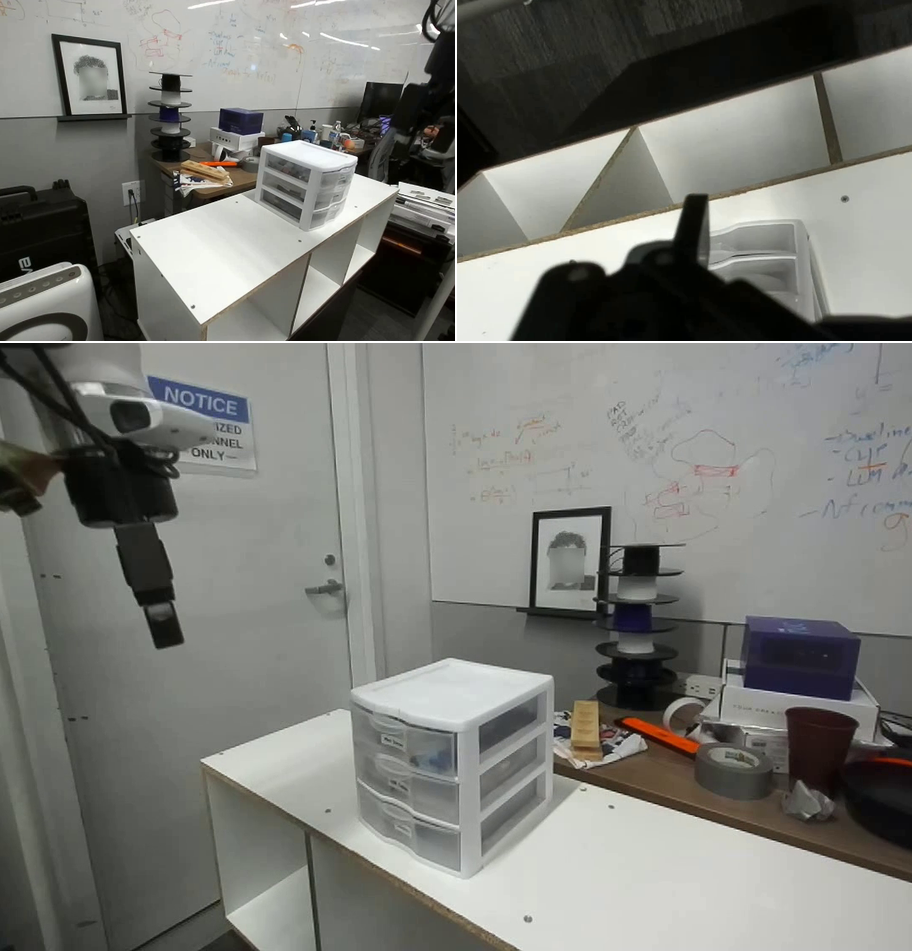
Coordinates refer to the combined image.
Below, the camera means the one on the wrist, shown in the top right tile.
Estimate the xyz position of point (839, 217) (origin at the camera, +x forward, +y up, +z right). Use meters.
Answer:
(0.445, -0.046, 0.152)

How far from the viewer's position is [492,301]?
587 millimetres

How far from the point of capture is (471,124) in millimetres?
1447

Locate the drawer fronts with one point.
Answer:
[757,273]

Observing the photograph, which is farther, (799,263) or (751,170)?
(751,170)

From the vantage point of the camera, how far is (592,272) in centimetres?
11.2

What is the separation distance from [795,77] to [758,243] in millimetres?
345

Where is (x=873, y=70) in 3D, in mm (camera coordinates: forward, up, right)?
(664, 147, 276)

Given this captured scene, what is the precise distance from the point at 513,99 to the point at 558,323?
4.538 feet

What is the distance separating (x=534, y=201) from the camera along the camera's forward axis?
88.5 cm

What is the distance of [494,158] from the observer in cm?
148.2

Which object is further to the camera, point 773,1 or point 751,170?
point 773,1

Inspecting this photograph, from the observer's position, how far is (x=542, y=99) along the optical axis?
1368mm

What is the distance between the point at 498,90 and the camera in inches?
54.45

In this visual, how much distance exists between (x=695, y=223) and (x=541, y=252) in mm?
434

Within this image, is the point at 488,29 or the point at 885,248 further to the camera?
the point at 488,29

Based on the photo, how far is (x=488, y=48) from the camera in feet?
4.358

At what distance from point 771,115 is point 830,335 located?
2.173 feet
